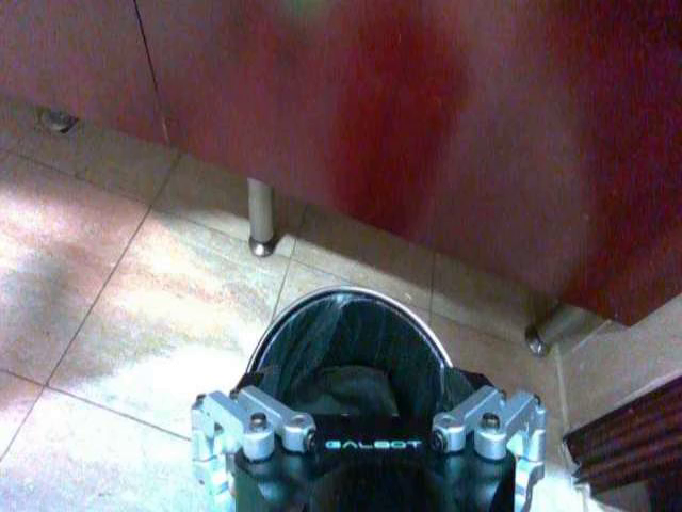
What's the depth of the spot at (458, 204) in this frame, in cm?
49.6
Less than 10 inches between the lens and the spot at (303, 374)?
No
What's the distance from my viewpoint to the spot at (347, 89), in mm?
425
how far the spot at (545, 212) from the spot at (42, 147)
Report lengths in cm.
100.0
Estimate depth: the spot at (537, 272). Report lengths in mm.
547
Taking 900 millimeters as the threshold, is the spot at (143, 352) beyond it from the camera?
No
